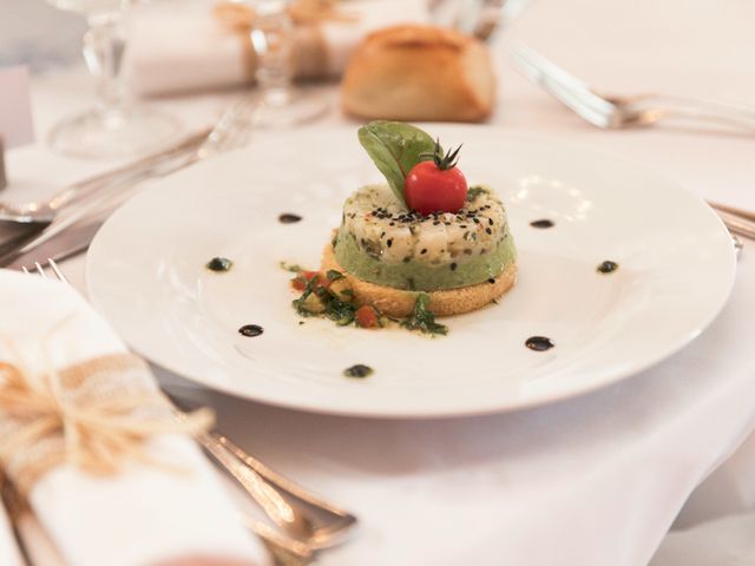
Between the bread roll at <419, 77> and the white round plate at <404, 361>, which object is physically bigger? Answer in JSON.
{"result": "white round plate"}

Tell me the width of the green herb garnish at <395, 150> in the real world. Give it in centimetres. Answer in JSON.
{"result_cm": 2.8}

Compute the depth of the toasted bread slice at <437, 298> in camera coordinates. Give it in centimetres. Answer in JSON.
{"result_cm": 67.4}

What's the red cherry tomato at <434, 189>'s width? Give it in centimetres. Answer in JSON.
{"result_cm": 2.8}

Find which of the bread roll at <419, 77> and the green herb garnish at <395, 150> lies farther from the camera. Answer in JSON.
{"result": "bread roll"}

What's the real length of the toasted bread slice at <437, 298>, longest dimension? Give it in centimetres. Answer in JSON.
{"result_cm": 8.3}

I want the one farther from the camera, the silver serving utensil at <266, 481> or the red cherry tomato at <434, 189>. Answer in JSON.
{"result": "red cherry tomato"}

